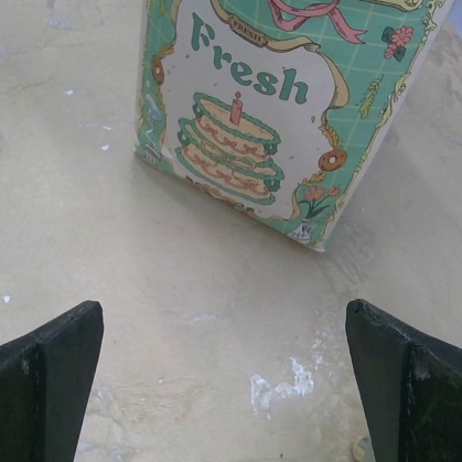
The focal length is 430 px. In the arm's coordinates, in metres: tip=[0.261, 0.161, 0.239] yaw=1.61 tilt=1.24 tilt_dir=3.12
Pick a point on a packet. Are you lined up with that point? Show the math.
Packet: at (271, 94)
Going straight down, the gripper lands at: (181, 373)
Gap right in the image ≈ 0.039 m
Gap up in the image ≈ 0.150 m
Image right, in the arm's axes = (cos(yaw), sin(yaw)) = (cos(1.61), sin(1.61)) = (-0.039, 0.999)
Image up, in the arm's axes = (-sin(yaw), cos(yaw)) = (-0.999, -0.039)
Move = gap right · image right + gap up · image up = 0.039 · (-0.039, 0.999) + 0.150 · (-0.999, -0.039) = (-0.151, 0.033) m
Target = tip + move = (0.261, 0.161) + (-0.151, 0.033) = (0.110, 0.194) m
Length of the move = √((-0.151)² + 0.033²) = 0.155 m
Lined up (within 0.02 m)? 0.155 ≥ 0.02, so no
